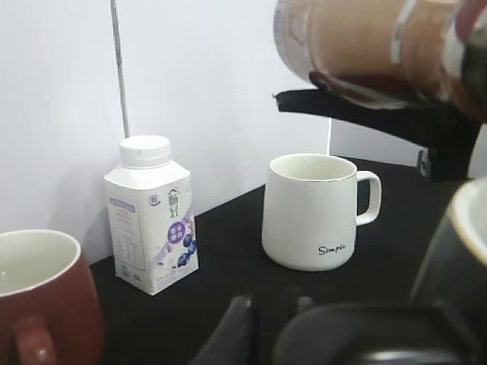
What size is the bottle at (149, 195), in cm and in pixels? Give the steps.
True size: about 12.9 cm
Edges: (143, 135), (159, 291)
Size in the image = sqrt((159 - 143)^2 + (291 - 135)^2) = 157 px
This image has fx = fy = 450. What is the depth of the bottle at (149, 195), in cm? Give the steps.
Depth = focal length * true size / size in the image = 450 * 12.9 / 157 = 37.0 cm
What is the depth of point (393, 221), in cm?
51.9
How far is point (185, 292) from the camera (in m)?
0.383
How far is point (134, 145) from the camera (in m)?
0.359
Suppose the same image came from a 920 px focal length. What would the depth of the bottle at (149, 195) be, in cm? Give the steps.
Depth = focal length * true size / size in the image = 920 * 12.9 / 157 = 75.6 cm
